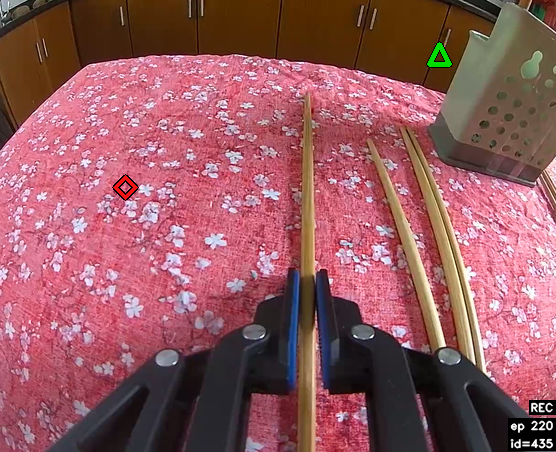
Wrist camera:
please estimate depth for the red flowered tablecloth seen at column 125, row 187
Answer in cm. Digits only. 15.9
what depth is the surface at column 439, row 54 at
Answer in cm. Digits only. 100.3
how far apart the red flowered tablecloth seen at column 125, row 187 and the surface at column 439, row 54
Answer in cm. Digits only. 145.0
